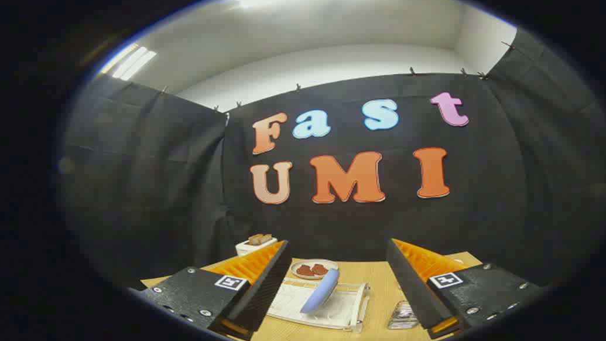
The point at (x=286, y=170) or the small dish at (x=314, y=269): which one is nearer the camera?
Should be the small dish at (x=314, y=269).

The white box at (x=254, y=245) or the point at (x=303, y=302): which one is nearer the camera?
Should be the point at (x=303, y=302).

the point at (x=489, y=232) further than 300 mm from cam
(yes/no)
Yes.

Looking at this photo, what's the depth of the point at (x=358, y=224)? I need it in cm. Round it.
79 cm.

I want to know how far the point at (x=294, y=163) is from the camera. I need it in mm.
It's roughly 989 mm from the lens.

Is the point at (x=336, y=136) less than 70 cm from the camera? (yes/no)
No.

